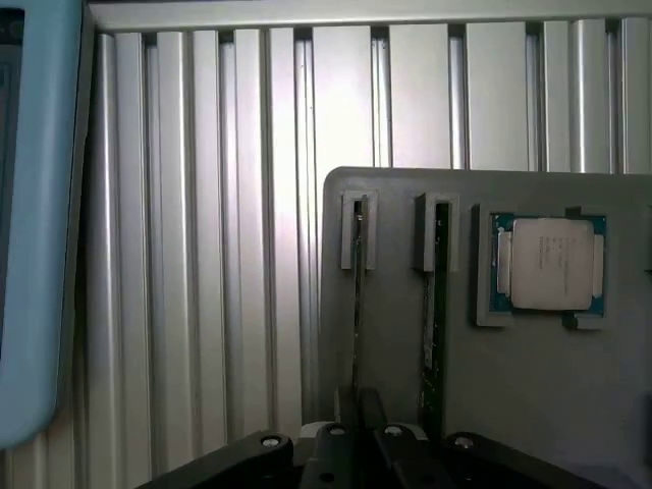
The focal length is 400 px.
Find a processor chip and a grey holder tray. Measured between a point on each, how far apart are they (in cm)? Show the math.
Processor chip: pixel (551, 263), depth ≈ 18.3 cm
Grey holder tray: pixel (396, 357), depth ≈ 19.8 cm
Difference in the image plane ≈ 8.3 cm
Depth difference = 19.8 − 18.3 = 1.5 cm
Total distance = √(difference in the image plane² + depth difference²) = √(8.3² + 1.5²) = 8.4 cm
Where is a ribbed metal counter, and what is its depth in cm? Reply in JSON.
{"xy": [225, 255], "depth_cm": 21.0}
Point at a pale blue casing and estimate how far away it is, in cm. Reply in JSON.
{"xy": [37, 225], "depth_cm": 17.2}
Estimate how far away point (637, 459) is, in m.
0.196
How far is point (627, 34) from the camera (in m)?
0.205
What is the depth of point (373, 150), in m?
0.206
